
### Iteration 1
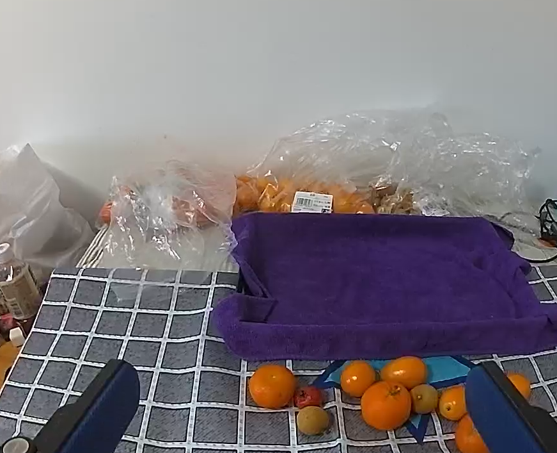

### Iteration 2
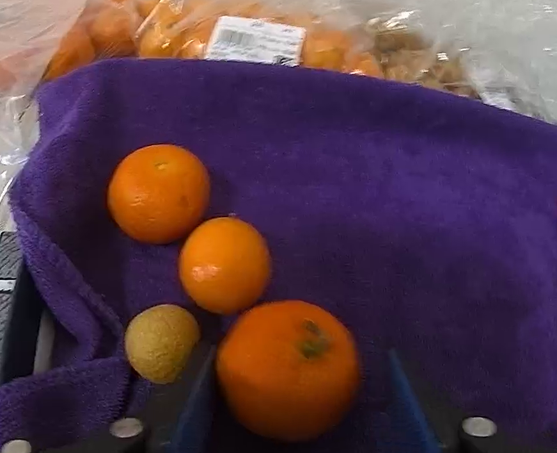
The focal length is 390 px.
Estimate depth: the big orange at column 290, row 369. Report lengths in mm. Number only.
97

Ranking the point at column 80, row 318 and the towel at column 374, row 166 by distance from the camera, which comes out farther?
towel at column 374, row 166

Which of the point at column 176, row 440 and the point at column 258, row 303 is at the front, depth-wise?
point at column 176, row 440

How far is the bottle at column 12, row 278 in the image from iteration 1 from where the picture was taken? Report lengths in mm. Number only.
471

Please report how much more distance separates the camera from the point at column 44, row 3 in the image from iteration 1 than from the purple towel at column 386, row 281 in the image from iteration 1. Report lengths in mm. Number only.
80

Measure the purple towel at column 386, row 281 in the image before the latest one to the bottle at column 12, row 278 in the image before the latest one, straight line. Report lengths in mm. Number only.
512

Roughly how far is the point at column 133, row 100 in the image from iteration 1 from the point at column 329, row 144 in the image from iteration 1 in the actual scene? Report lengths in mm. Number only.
336

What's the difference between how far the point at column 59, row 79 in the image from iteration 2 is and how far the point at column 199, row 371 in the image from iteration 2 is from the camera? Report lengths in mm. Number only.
69

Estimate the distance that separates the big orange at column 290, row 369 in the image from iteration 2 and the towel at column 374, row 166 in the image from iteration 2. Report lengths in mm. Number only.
137

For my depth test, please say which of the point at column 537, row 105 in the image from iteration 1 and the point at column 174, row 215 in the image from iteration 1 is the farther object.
point at column 537, row 105 in the image from iteration 1

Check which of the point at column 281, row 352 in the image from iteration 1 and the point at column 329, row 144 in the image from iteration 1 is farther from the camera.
point at column 329, row 144 in the image from iteration 1

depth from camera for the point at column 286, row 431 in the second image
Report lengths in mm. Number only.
96

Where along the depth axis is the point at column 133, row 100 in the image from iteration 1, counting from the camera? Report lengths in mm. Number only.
613

